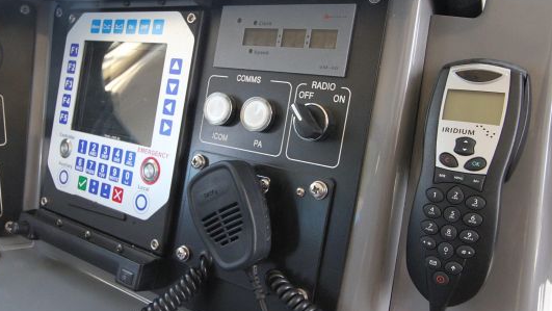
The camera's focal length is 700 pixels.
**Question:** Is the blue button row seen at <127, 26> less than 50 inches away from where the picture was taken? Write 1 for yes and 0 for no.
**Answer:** 1

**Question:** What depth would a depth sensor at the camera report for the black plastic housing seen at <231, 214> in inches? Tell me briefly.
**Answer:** About 21 inches from the camera.

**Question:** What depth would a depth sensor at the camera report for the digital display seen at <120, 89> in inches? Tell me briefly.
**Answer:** Maybe 27 inches.

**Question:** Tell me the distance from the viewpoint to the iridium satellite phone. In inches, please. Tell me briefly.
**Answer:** Close to 20 inches.

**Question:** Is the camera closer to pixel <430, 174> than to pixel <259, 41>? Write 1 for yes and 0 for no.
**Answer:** 1

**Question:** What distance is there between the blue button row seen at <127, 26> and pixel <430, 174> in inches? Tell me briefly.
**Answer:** The distance is about 13 inches.

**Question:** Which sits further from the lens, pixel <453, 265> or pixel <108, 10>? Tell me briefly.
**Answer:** pixel <108, 10>

